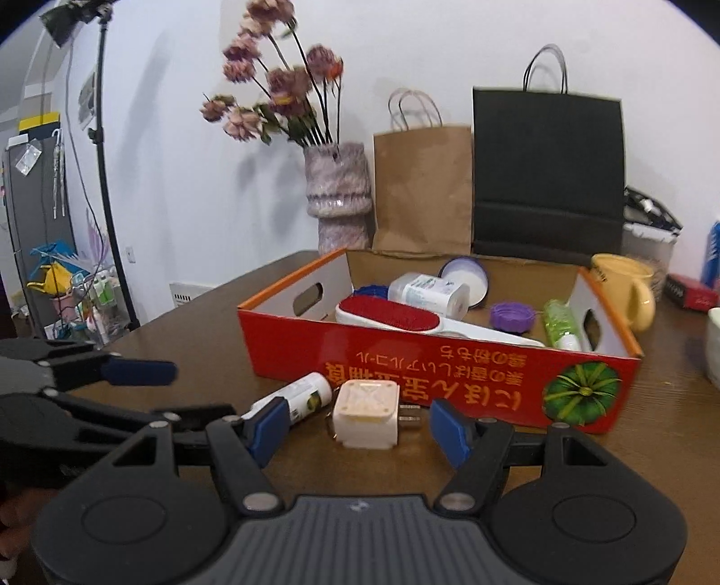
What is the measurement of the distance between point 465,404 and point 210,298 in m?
0.466

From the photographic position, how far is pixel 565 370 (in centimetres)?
19.0

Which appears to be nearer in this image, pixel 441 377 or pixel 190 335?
pixel 441 377

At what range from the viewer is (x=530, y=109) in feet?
1.268

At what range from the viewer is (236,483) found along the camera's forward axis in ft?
0.199

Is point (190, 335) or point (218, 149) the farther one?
point (218, 149)

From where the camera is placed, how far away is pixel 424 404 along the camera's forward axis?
0.817 feet

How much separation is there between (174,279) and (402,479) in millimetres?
1323

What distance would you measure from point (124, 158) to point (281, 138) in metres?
0.994

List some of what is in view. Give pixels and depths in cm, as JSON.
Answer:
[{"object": "yellow mug", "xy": [625, 288], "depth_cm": 31.4}, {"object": "adapter", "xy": [367, 420], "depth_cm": 21.1}, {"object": "box", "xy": [405, 373], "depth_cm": 24.2}, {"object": "red lint brush", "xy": [389, 317], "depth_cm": 34.7}, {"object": "white jar", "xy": [428, 293], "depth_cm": 36.6}, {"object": "purple lid", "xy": [510, 315], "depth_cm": 34.8}]

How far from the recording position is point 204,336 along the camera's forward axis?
40.4 cm

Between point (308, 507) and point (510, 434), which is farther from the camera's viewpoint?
point (510, 434)

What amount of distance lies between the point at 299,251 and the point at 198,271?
0.548 meters

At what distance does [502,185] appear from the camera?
0.461m

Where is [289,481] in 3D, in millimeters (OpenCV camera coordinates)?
(-48, 103, 199)

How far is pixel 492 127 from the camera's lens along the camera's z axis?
0.430 metres

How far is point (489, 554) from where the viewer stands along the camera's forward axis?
0.134ft

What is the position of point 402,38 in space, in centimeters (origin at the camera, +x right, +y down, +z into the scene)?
(8.2, -58.2, 49.0)
